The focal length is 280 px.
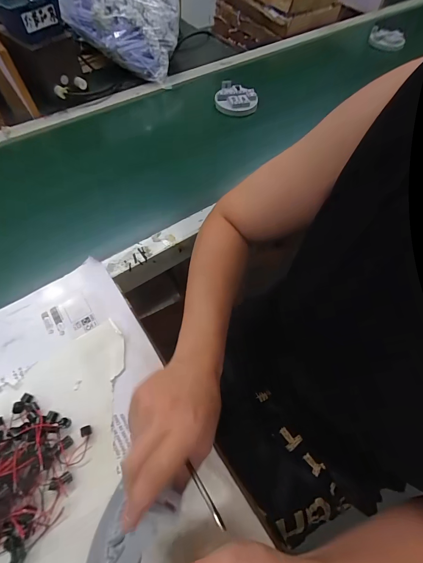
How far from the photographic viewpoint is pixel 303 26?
0.91 meters

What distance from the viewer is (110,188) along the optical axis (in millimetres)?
748

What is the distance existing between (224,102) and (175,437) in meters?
0.71

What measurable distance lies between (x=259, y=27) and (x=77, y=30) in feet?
2.11

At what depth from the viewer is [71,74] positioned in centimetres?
66.2

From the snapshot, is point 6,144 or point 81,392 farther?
point 6,144

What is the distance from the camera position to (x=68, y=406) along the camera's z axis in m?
0.34

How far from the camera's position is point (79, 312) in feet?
1.32

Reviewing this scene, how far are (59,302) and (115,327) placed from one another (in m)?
0.10

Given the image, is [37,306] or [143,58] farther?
[143,58]

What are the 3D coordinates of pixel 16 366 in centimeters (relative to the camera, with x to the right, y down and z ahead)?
(-25.4, 11.1, 36.6)

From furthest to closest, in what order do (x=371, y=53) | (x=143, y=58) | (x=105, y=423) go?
1. (x=371, y=53)
2. (x=143, y=58)
3. (x=105, y=423)

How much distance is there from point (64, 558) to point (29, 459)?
100mm

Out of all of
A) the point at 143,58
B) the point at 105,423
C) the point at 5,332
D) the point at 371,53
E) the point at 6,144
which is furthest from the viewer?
the point at 371,53

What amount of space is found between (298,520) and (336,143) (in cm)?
48.6

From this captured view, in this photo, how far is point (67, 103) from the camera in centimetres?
65.1

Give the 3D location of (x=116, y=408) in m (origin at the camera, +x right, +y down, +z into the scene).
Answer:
(-0.117, 0.157, 0.345)

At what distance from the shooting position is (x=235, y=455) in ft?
1.40

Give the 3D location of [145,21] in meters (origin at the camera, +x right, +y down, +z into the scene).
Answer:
(-0.154, -0.609, 0.655)

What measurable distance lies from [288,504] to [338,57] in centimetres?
129.8

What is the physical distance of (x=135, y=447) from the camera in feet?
0.74

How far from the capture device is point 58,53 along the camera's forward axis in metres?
0.61

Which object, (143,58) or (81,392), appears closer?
(81,392)
